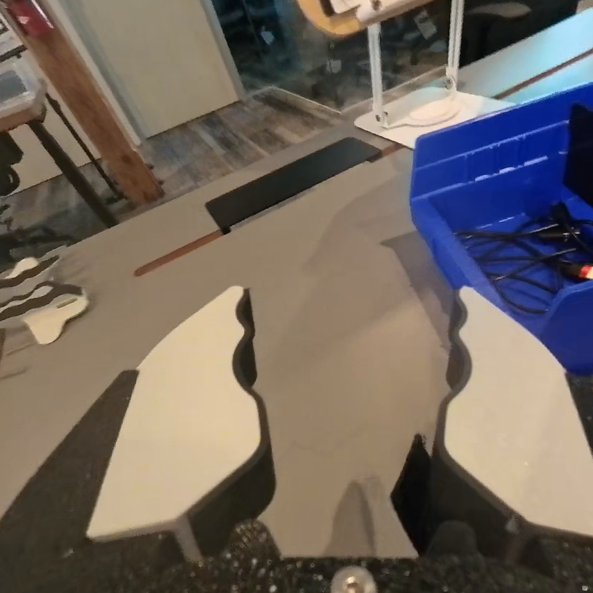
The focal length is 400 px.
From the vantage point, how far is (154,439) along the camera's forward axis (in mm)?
77

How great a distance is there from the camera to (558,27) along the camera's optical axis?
0.74m

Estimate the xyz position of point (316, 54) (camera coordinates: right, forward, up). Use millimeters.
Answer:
(198, 3236, 1889)

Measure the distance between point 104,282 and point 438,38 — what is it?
3669 millimetres

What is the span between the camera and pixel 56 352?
44.3 cm

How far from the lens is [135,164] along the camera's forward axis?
2443mm

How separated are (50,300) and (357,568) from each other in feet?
1.67

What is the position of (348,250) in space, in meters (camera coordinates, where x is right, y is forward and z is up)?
(0.059, 0.418, 0.047)

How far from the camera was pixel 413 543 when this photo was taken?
201 millimetres

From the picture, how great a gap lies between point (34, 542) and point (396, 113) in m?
0.70

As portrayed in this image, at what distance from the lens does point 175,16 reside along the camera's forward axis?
3.36 m

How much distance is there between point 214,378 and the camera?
9.0 cm

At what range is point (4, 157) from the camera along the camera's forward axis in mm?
1522
